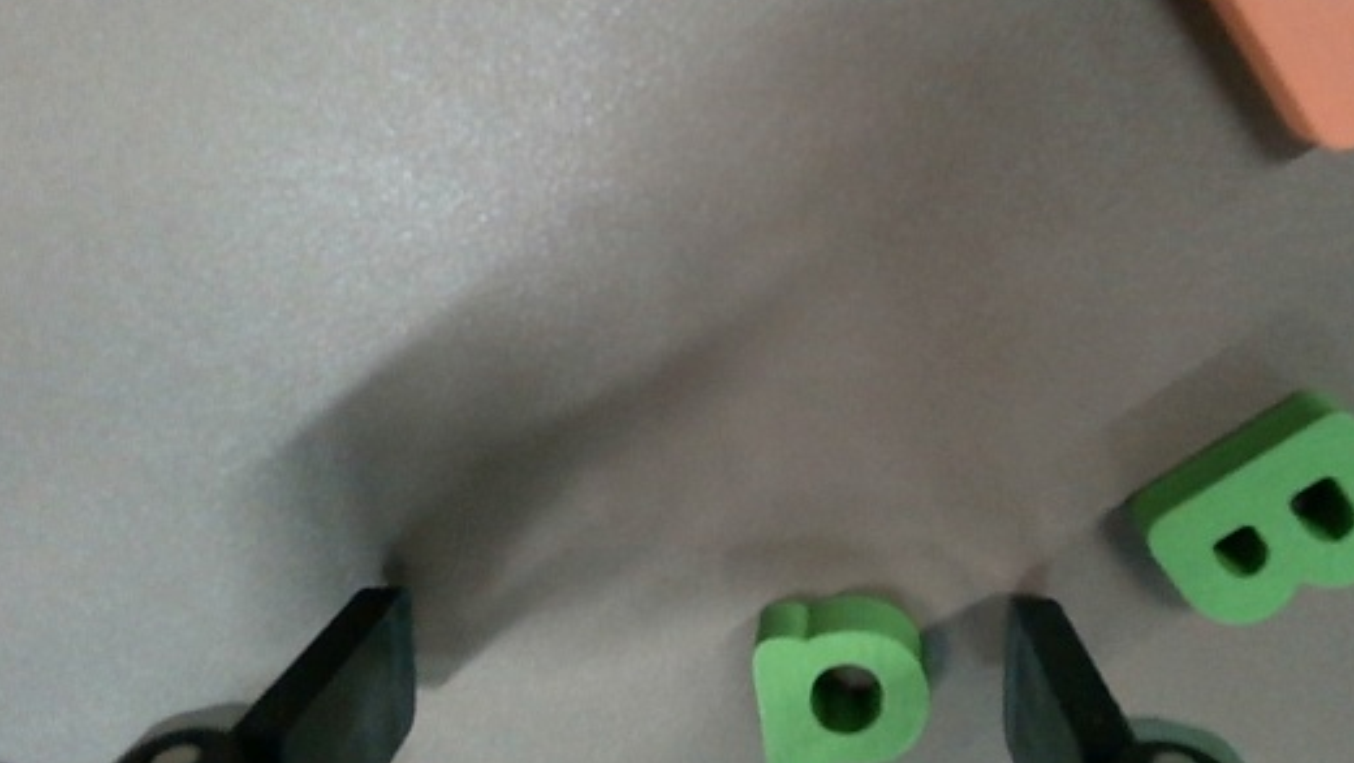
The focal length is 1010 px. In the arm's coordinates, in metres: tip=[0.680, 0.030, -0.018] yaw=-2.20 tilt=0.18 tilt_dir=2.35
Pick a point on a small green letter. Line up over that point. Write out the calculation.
Small green letter: pixel (837, 662)
Going straight down, the gripper lands at: (710, 645)
Offset right in the picture ~ 0.020 m
Offset up in the picture ~ 0.011 m
Picture right, in the arm's axes = (cos(yaw), sin(yaw)) = (cos(-2.20), sin(-2.20)) = (-0.589, -0.808)
Picture up, in the arm's axes = (-sin(yaw), cos(yaw)) = (0.808, -0.589)
Move = offset right * picture right + offset up * picture up = 0.020 * (-0.589, -0.808) + 0.011 * (0.808, -0.589) = (-0.003, -0.023) m
Goal = tip + move = (0.680, 0.030) + (-0.003, -0.023) = (0.677, 0.007) m
Length of the move = sqrt((-0.003)**2 + (-0.023)**2) = 0.023 m
Lined up already (within 0.02 m)? 0.023 >= 0.02, so no
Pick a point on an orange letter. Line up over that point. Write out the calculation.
Orange letter: pixel (1347, 69)
Going straight down, the gripper lands at: (710, 645)
Offset right in the picture ~ 0.079 m
Offset up in the picture ~ 0.093 m
Picture right, in the arm's axes = (cos(yaw), sin(yaw)) = (cos(-2.20), sin(-2.20)) = (-0.589, -0.808)
Picture up, in the arm's axes = (-sin(yaw), cos(yaw)) = (0.808, -0.589)
Move = offset right * picture right + offset up * picture up = 0.079 * (-0.589, -0.808) + 0.093 * (0.808, -0.589) = (0.029, -0.119) m
Goal = tip + move = (0.680, 0.030) + (0.029, -0.119) = (0.709, -0.089) m
Length of the move = sqrt(0.029**2 + (-0.119)**2) = 0.122 m
Lined up already (within 0.02 m)? 0.122 >= 0.02, so no
